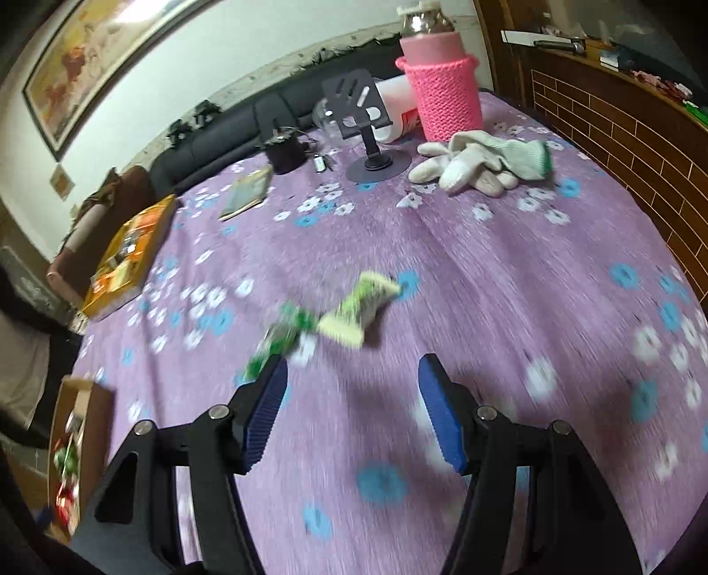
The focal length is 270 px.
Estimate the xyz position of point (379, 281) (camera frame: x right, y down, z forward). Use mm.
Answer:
(19, -7, 180)

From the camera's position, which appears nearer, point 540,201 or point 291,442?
point 291,442

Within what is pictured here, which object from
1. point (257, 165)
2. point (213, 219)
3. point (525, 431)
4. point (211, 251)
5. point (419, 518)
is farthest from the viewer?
point (257, 165)

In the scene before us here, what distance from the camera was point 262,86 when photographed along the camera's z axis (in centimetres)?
111.4

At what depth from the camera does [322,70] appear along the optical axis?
97.1 cm

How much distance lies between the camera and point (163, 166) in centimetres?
116.4

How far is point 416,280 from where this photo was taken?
0.601 feet

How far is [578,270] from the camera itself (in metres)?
0.133

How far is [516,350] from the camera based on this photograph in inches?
5.06

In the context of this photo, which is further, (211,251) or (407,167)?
(211,251)

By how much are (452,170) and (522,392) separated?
0.596 ft

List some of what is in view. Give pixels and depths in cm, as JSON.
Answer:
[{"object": "dark cup", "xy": [286, 153], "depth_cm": 36.4}, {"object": "pink knitted bottle", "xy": [438, 84], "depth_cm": 20.5}, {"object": "booklet", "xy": [248, 193], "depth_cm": 37.6}, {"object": "black phone stand", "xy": [367, 128], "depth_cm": 26.7}]

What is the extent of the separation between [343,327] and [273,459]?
3.84 inches

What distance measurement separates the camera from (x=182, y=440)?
0.063 m

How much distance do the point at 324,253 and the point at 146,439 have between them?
200mm

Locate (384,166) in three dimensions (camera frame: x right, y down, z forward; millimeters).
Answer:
(38, -147, 294)

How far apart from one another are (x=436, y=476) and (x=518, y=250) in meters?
0.151

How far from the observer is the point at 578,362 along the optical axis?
0.351 ft
